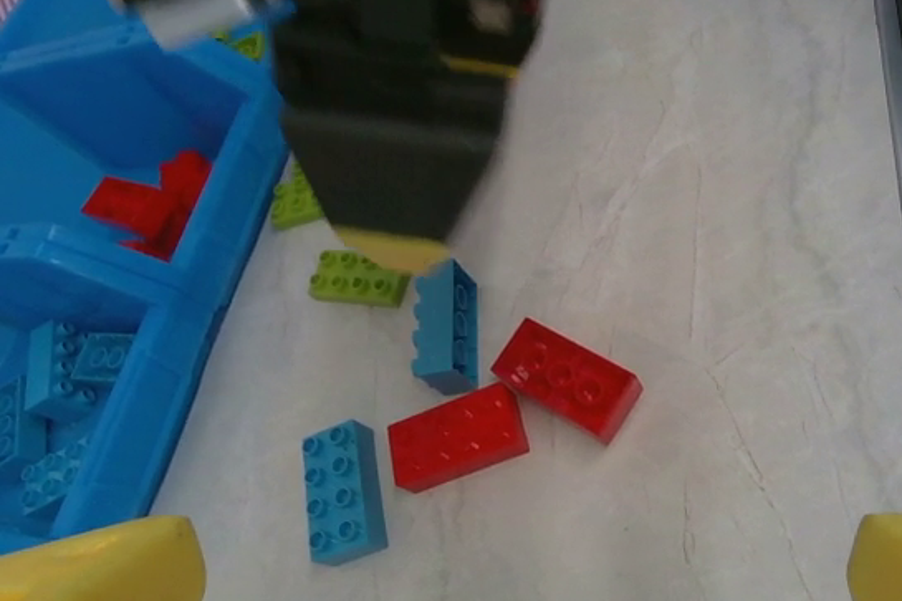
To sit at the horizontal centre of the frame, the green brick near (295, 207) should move right.
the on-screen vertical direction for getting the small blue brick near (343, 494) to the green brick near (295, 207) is up
